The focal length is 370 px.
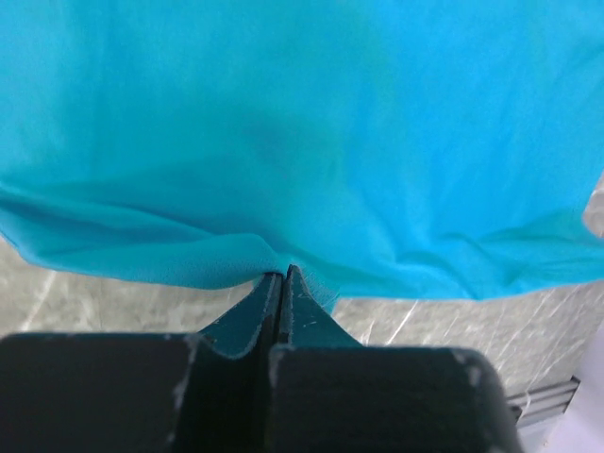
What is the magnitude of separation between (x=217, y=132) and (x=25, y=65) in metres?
0.092

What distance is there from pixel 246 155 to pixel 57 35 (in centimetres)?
10.7

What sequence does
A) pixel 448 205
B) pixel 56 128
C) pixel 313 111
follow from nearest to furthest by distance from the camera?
pixel 56 128 → pixel 313 111 → pixel 448 205

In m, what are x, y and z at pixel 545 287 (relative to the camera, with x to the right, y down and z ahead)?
(0.294, 0.070, 0.439)

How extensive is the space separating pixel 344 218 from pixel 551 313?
415 mm

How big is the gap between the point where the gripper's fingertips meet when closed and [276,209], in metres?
0.104

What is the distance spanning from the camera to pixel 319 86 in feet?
0.758

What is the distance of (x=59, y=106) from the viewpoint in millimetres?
174

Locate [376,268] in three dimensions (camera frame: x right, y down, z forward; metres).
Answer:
(0.061, 0.032, 0.301)

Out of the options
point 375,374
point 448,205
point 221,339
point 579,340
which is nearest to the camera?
point 375,374

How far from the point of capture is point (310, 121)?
9.34 inches

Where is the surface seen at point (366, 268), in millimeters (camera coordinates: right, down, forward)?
(53, 32, 298)

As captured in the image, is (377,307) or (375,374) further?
(377,307)

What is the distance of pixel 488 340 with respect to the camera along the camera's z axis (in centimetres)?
45.2

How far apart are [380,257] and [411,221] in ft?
0.131

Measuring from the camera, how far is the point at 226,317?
90 millimetres

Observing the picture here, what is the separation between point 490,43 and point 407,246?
0.170 meters

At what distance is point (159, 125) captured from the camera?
19.8 centimetres

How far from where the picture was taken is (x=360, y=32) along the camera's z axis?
0.753ft

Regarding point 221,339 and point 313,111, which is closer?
point 221,339

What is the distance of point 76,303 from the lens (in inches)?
8.36

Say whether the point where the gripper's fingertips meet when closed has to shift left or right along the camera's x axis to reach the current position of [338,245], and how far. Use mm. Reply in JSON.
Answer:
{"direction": "right", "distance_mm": 34}

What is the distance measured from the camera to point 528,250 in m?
0.393

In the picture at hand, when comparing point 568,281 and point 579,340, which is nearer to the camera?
point 568,281

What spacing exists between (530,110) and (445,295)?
0.186 metres

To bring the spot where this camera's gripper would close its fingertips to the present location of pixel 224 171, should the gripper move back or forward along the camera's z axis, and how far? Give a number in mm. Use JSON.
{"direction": "forward", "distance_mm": 74}

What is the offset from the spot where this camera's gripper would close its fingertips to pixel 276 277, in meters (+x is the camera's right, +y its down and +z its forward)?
(-0.002, -0.001, -0.024)
